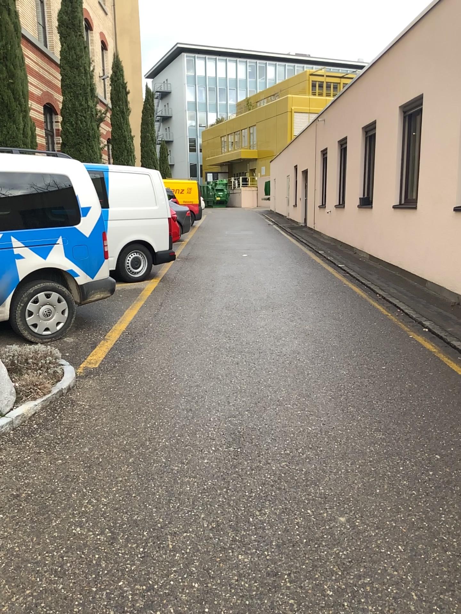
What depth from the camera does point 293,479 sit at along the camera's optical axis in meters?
2.75

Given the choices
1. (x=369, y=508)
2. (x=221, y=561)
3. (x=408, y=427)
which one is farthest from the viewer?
(x=408, y=427)

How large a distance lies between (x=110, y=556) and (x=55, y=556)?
9.3 inches

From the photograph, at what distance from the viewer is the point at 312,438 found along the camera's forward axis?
10.5 ft

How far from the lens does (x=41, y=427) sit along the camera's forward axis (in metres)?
3.30

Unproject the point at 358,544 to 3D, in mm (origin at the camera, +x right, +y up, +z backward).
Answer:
(567, -1081, -2258)

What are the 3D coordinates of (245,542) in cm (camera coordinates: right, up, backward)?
(7, -107, -226)

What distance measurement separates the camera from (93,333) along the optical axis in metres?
4.99

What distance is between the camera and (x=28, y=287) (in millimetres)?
4762

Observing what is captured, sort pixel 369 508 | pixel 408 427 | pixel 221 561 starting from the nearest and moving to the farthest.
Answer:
pixel 221 561 → pixel 369 508 → pixel 408 427

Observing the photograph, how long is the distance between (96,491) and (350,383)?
221cm

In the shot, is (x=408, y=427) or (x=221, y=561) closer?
(x=221, y=561)

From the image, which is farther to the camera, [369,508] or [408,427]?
[408,427]

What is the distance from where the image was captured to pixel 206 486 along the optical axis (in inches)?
105

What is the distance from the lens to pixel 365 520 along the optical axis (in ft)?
7.95

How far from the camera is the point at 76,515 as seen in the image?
243 cm

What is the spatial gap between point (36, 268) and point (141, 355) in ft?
4.45

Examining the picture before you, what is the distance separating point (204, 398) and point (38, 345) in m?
1.62

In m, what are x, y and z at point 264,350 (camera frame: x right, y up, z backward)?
(0.32, -0.47, -4.80)

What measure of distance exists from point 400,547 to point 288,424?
1.23 meters

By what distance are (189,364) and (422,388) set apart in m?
1.91

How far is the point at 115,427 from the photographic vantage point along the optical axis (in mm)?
3318
